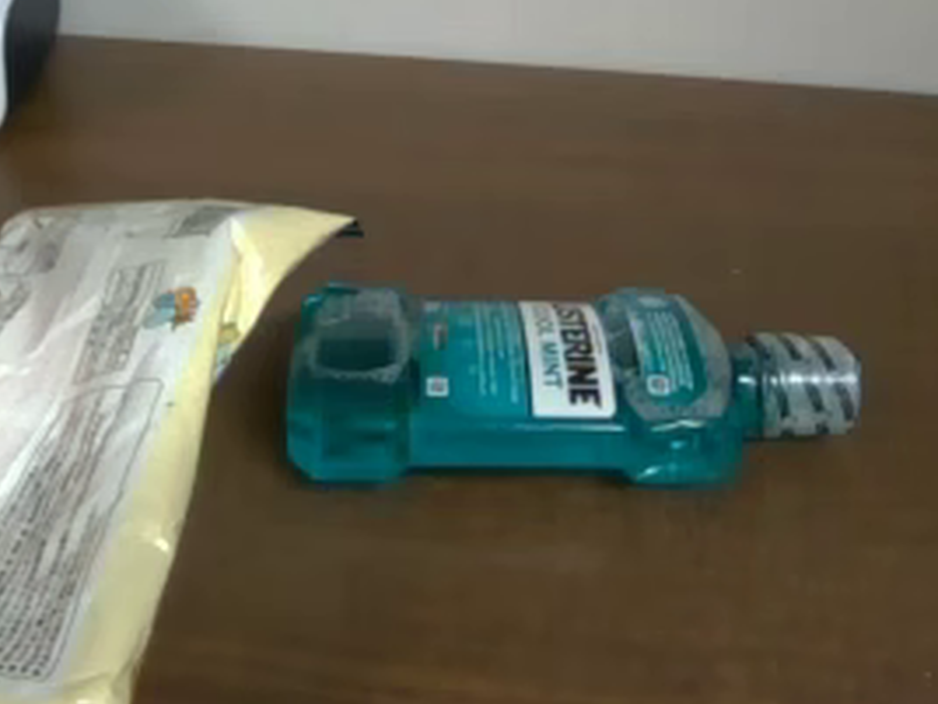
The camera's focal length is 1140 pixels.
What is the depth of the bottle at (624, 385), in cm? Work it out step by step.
True span ≈ 17.4 cm
Endpoints: (292, 383), (859, 388)
Span in the image = √((859 - 292)² + (388 - 383)²) = 567 px
Distance = focal length × true span / span in the image = 1140 × 17.4 / 567 = 35.0 cm
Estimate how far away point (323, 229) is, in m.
0.367
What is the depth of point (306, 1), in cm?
62.3
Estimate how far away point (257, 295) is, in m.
0.336
